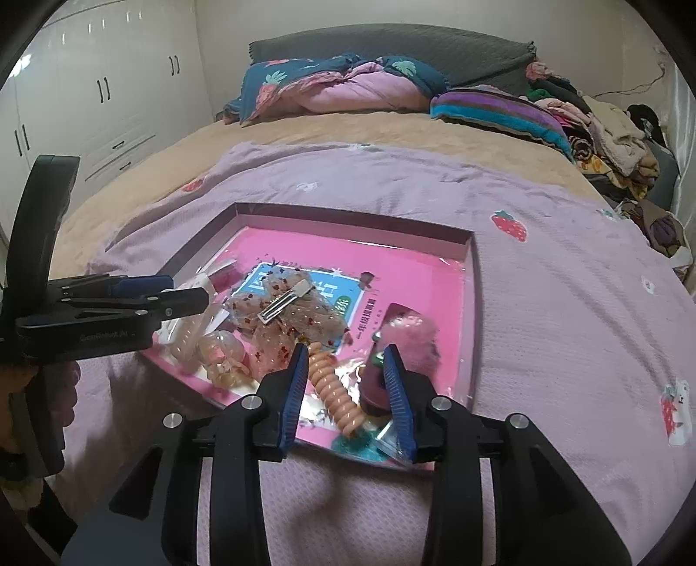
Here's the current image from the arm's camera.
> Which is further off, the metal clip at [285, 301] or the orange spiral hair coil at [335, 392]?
metal clip
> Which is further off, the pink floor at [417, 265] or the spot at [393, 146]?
spot at [393, 146]
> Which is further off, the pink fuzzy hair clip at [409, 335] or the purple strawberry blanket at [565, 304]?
purple strawberry blanket
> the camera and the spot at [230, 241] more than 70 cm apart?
No
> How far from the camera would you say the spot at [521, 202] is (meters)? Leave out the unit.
0.362
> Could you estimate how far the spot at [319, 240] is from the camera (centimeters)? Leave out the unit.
31.1
